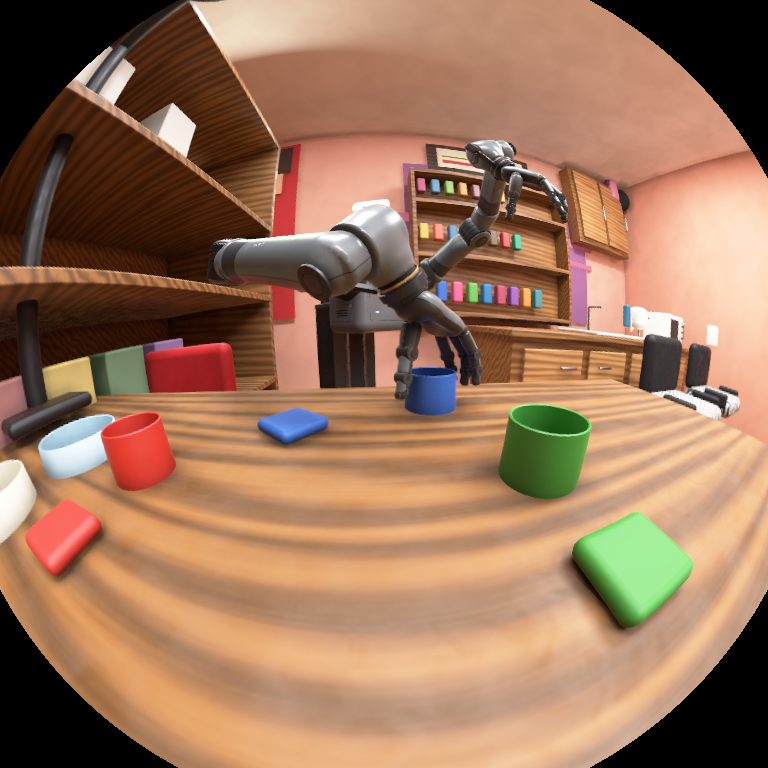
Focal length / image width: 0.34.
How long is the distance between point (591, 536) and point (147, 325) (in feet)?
6.78

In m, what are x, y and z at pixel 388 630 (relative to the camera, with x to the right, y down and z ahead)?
(0.002, 0.115, 0.084)

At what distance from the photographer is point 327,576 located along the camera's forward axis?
117 millimetres

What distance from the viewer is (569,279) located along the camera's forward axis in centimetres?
199.5

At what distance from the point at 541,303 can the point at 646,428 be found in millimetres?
2314

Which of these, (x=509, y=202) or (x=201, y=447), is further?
(x=509, y=202)

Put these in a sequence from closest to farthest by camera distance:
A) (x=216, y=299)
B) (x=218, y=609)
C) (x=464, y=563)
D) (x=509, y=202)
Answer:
(x=218, y=609) < (x=464, y=563) < (x=509, y=202) < (x=216, y=299)

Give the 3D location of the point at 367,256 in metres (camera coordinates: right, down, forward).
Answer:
(-0.016, -0.126, 0.239)

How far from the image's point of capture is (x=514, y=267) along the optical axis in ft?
6.88

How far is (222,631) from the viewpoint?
0.225 ft

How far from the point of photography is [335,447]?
275mm

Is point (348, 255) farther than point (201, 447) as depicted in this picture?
No

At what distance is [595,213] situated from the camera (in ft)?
6.17

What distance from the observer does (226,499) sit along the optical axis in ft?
0.57

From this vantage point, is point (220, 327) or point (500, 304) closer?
point (220, 327)

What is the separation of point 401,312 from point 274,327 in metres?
2.33

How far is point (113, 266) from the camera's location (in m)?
0.81

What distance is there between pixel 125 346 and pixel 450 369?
1.77 m

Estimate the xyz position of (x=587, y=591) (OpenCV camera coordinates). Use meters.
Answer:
(0.111, 0.113, 0.079)

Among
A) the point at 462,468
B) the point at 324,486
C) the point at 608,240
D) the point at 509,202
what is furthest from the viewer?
the point at 608,240

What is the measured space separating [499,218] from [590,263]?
4.744 ft

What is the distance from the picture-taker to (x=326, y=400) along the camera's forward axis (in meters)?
0.44

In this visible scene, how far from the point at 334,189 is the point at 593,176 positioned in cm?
328.8
